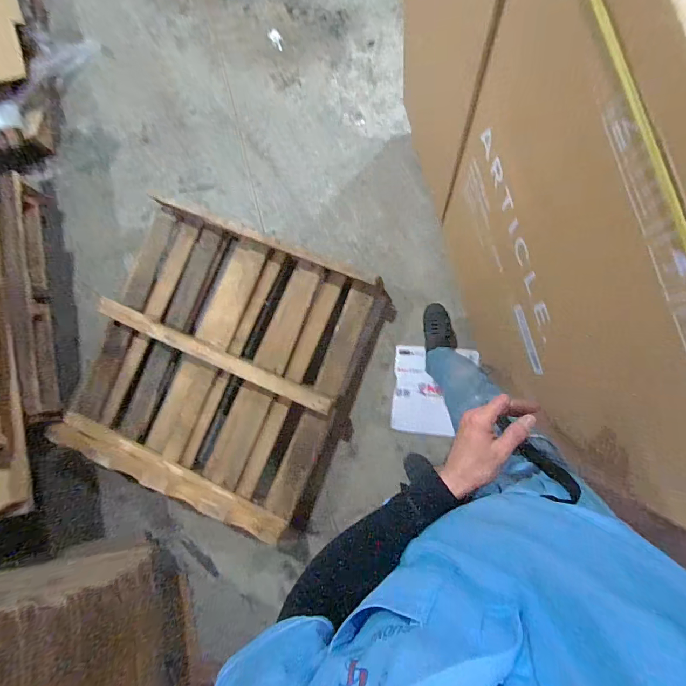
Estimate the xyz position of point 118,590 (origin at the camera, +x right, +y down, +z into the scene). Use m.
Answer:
(-0.736, 0.812, 1.226)

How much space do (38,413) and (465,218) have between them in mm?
1700

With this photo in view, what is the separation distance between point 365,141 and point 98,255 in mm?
1269

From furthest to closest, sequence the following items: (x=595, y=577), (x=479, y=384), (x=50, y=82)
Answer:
(x=50, y=82)
(x=479, y=384)
(x=595, y=577)

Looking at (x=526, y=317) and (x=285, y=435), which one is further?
(x=285, y=435)

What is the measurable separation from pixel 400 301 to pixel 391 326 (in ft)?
0.531

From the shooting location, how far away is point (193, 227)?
1484 millimetres

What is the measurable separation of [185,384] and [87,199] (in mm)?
980

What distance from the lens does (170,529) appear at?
150.6 cm

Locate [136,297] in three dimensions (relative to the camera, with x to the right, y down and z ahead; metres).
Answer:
(-0.857, -0.189, 1.551)

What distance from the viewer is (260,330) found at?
151.1 centimetres

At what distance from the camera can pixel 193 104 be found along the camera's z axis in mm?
1630

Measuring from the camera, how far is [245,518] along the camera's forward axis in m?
1.252

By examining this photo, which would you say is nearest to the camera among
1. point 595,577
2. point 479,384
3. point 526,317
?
point 595,577

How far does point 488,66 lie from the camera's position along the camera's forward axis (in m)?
0.644

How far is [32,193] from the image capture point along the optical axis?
5.115 feet

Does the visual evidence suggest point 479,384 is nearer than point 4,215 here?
Yes

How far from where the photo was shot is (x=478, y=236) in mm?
956

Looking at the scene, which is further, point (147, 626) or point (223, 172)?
point (223, 172)

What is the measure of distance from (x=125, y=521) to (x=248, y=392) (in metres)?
0.709

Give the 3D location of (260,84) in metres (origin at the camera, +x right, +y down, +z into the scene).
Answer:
(-0.357, -1.120, 1.620)

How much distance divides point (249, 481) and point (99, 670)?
0.657 meters

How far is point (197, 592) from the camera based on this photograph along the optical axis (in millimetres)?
1494
